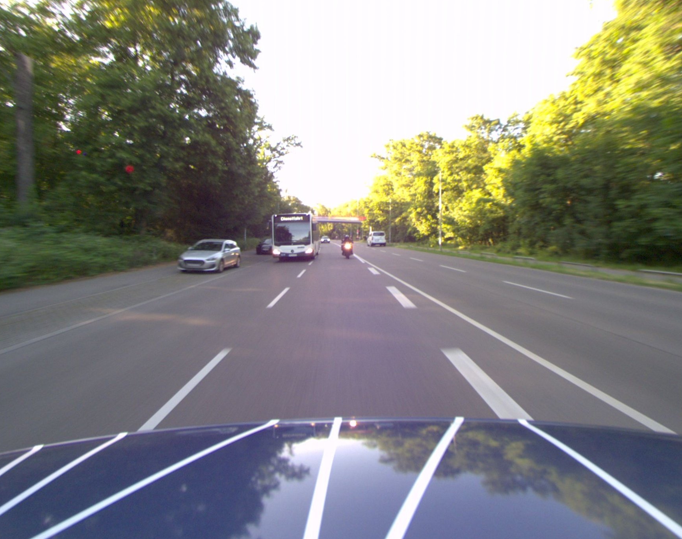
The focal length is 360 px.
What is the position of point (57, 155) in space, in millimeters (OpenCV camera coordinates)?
(-14265, -5730, 17460)

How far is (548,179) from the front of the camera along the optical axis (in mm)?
18999

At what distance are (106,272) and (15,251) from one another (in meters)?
3.95

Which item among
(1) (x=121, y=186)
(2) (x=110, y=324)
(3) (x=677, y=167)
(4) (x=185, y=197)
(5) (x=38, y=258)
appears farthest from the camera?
(4) (x=185, y=197)

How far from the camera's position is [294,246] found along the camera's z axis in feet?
70.7

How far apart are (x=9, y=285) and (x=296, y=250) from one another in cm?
1342

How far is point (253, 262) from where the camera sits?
23015 mm

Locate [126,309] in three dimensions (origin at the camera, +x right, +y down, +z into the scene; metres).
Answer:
(-5.29, 0.94, 8.91)

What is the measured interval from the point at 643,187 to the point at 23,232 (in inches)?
1054

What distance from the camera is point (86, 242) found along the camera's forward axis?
49.5 feet

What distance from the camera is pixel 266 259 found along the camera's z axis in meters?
25.7

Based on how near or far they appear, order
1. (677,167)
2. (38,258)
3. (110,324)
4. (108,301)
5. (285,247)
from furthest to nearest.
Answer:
1. (285,247)
2. (677,167)
3. (38,258)
4. (108,301)
5. (110,324)

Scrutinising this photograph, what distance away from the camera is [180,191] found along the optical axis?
83.5ft

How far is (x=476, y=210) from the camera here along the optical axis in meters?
31.4

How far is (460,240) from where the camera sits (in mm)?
42606

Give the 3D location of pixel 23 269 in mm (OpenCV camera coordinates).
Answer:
(-9908, -45, 11150)

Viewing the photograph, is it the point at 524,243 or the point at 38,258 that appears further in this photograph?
the point at 524,243

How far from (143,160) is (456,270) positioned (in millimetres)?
16905

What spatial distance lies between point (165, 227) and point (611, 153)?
87.8 ft

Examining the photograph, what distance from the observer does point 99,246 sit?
14976 millimetres

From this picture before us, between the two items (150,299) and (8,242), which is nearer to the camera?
(150,299)

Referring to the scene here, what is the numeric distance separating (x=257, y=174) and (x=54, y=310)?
15.9 meters
